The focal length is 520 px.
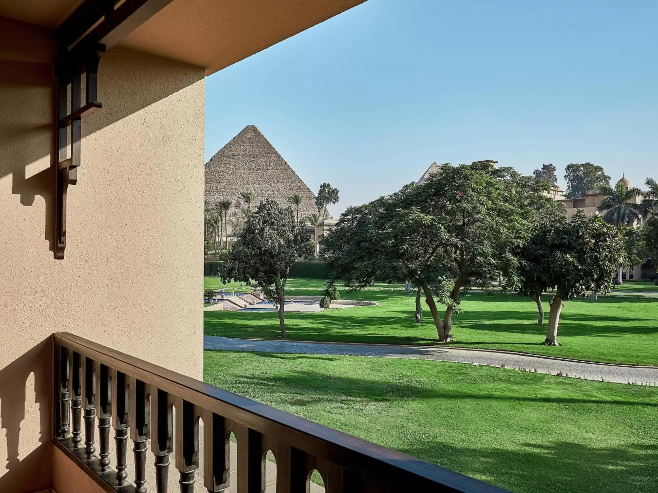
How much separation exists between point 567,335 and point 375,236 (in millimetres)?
6139

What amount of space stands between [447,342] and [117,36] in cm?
1266

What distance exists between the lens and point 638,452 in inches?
282

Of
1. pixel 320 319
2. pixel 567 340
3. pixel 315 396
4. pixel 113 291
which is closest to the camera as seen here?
pixel 113 291

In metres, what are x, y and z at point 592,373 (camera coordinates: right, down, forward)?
(5.16, 2.48, 10.17)

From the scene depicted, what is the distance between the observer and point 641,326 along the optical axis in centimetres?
1525

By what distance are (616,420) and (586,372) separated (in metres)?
2.37

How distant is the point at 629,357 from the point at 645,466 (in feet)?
17.3

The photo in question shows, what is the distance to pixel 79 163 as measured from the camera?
5.20 feet

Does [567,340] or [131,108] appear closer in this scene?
[131,108]

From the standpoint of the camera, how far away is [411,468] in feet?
1.76

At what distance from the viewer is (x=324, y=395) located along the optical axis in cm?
888

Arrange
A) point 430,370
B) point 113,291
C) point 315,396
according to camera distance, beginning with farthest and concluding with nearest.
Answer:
point 430,370
point 315,396
point 113,291

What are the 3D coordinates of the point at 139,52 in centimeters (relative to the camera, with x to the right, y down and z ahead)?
(-66, -68, 182)

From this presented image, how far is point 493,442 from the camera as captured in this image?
7.38 metres

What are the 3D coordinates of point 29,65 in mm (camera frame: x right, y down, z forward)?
(-939, -569, 1636)

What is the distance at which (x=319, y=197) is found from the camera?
52471mm

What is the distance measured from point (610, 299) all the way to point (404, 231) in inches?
591

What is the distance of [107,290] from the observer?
5.81 ft

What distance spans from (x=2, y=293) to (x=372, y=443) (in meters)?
1.43

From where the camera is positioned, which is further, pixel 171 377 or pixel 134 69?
pixel 134 69

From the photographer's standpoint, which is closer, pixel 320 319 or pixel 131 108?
pixel 131 108

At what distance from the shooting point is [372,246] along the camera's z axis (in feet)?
42.1
